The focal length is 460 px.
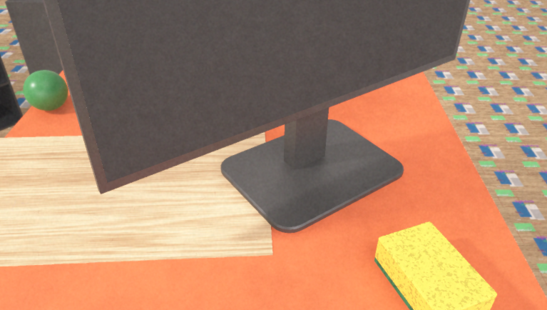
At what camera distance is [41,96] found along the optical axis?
735mm

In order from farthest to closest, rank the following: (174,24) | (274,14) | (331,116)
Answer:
(331,116) > (274,14) > (174,24)

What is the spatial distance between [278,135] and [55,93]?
36.6cm

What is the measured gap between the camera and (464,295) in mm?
436

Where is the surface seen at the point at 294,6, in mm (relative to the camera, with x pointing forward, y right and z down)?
(481, 23, -156)

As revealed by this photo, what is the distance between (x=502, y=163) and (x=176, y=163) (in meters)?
1.946

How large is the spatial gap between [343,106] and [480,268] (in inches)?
14.51

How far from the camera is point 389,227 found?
1.840ft

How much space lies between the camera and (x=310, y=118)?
23.59 inches

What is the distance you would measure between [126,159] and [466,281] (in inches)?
14.02

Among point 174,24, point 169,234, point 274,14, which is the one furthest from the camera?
point 169,234

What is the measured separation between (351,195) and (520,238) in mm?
1405

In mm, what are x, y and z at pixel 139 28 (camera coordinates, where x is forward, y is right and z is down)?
(396, -116, -109)

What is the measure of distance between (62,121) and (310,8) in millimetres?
472

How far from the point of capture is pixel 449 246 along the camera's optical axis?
19.13 inches

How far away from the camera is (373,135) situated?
28.42 inches

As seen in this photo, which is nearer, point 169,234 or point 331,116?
point 169,234

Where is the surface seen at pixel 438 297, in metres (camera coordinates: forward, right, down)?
(0.434, 0.157, 0.135)

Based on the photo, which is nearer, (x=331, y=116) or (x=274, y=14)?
(x=274, y=14)

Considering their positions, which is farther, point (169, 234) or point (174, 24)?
point (169, 234)

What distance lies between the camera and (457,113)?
242.0 cm

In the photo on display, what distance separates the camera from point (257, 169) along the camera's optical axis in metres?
0.634

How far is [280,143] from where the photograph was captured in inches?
26.96
